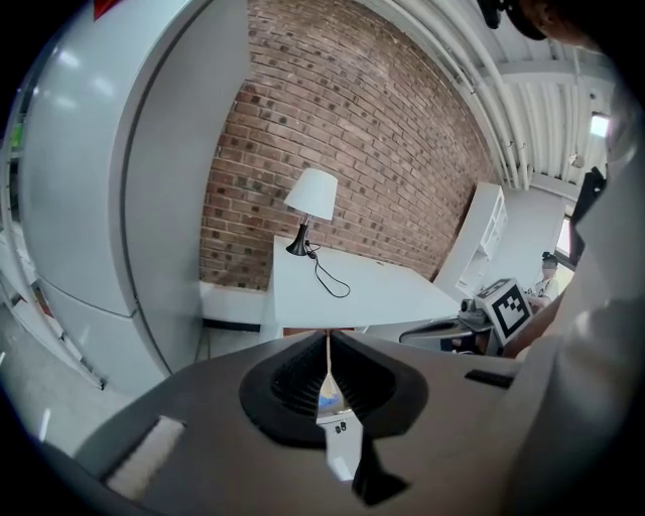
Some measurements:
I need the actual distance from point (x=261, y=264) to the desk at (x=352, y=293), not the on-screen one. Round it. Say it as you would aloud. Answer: twenty-three inches
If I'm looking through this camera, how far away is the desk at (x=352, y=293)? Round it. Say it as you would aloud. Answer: twenty-one inches
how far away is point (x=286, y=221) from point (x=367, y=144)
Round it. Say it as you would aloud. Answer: twenty-six inches
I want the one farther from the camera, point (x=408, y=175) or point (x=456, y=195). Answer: point (x=456, y=195)
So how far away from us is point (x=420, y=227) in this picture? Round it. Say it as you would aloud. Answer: forty-six inches
